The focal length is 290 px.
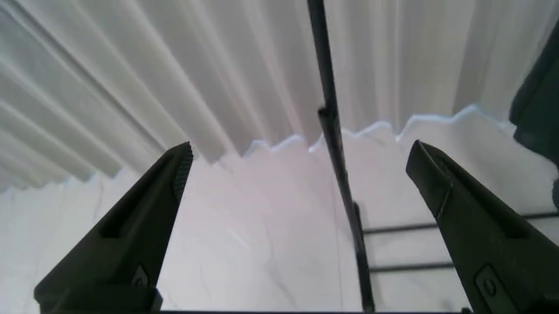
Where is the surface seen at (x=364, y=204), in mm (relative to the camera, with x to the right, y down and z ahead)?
(349, 182, 1148)

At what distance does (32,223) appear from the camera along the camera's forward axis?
1571mm

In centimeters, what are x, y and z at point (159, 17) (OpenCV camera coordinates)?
(-39.2, -47.2, 92.8)

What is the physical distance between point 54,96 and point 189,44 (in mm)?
657

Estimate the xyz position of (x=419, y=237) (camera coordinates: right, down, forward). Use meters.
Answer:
(0.503, 0.278, 1.006)

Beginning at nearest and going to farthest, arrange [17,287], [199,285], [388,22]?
[388,22]
[199,285]
[17,287]

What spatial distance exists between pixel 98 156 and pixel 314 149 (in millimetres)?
1143

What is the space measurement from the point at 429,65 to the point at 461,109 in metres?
0.308

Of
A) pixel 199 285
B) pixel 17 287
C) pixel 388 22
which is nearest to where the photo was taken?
pixel 388 22

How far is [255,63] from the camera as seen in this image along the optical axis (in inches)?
42.72

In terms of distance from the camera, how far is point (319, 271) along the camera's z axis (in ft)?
3.417

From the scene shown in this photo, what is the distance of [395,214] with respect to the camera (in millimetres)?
1087

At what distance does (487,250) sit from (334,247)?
3.230 feet

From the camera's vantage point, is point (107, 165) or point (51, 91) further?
point (107, 165)

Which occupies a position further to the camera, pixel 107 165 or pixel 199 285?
pixel 107 165

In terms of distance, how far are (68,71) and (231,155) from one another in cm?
76.7

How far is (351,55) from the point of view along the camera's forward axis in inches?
41.40

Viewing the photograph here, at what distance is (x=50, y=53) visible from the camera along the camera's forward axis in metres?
1.043

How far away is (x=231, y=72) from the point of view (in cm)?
111.0

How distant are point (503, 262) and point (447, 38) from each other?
1.083 metres

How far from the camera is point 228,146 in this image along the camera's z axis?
1415mm

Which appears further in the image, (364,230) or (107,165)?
(107,165)

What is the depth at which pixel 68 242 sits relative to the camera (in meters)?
1.425
